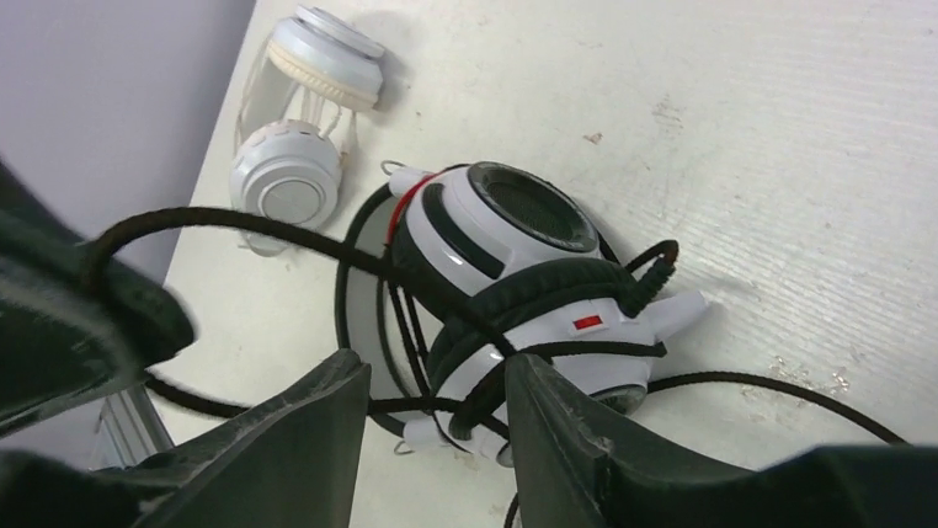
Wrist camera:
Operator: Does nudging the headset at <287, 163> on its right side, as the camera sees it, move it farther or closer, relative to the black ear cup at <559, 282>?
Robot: farther
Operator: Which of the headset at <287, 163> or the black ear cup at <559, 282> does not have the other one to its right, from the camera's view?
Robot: the black ear cup
